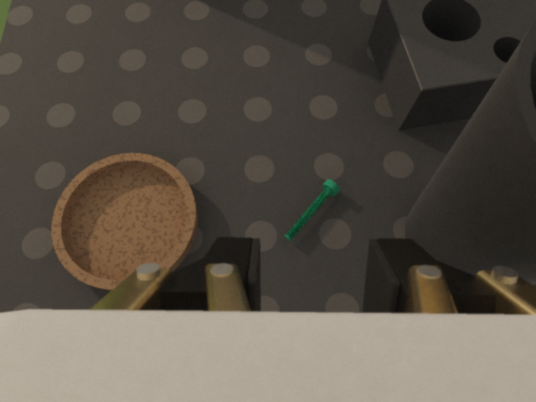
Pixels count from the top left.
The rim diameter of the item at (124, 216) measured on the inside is 5 cm.
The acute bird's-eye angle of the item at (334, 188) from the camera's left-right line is 49°.
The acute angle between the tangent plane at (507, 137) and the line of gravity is 5°.
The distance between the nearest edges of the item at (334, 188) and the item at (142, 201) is 4 cm.
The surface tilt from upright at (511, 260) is 5°.
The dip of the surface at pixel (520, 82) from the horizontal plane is 1°.
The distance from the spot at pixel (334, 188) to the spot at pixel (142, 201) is 9 cm.
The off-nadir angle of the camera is 20°.
